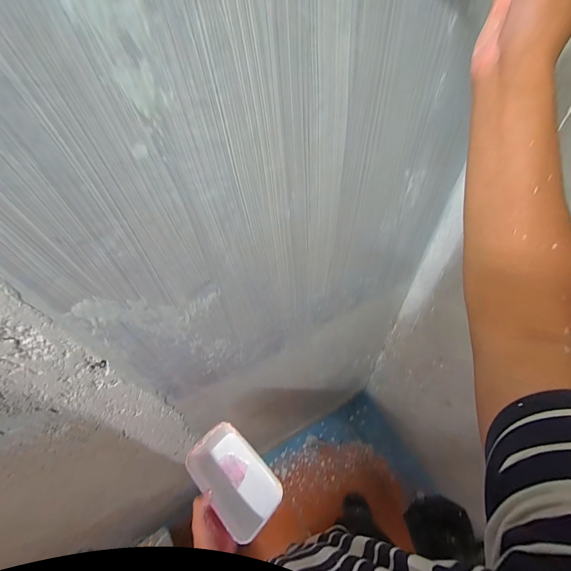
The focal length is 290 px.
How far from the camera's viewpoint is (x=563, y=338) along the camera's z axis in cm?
24.9

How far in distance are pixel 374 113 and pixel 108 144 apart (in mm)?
347

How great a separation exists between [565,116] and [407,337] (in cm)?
75.2

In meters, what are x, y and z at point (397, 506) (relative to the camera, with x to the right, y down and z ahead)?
(0.503, 0.993, 1.284)

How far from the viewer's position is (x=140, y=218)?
344 mm

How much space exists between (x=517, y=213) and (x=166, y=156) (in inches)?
13.91

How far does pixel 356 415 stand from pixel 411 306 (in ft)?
2.794

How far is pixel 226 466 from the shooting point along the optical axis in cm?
59.6

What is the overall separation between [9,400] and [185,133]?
1.506 feet

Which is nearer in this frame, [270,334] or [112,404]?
[112,404]

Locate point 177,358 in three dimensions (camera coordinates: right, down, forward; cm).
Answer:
(-21.1, 14.1, 55.7)

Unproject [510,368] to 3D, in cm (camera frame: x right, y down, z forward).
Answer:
(20.8, 7.7, 26.5)

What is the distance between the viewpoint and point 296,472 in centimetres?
139.1

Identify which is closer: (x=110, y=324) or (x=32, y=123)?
(x=32, y=123)

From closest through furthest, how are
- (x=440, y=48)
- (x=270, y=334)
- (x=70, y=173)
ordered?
(x=70, y=173) < (x=440, y=48) < (x=270, y=334)

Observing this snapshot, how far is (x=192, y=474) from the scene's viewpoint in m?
0.531

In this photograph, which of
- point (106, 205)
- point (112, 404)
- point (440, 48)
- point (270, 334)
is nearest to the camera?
point (106, 205)

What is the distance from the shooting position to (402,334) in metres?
1.056

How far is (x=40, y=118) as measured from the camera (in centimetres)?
24.6

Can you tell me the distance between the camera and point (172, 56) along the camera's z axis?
26.2 centimetres

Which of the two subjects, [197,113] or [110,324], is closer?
[197,113]

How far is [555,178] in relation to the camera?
247 mm

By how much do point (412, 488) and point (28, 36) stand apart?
1723mm
